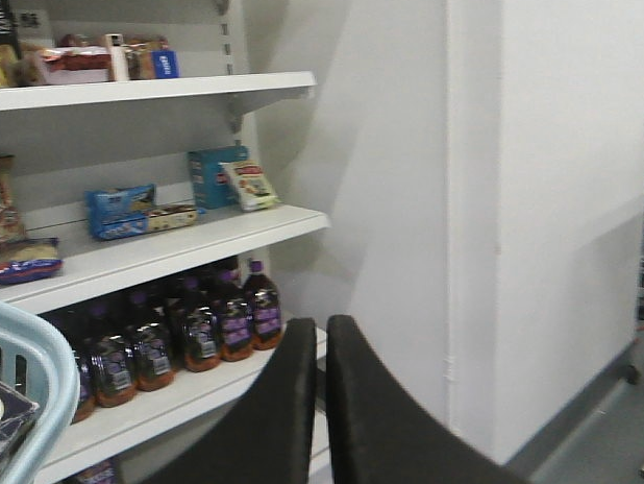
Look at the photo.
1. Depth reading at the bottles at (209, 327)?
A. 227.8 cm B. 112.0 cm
B
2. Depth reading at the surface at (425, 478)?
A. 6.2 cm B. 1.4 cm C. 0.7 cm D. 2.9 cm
A
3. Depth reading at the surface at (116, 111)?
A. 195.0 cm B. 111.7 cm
B
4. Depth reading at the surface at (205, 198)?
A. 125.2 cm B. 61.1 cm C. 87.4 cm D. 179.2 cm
A
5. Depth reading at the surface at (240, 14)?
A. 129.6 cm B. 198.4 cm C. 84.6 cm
A
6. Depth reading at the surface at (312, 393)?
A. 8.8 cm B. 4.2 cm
A
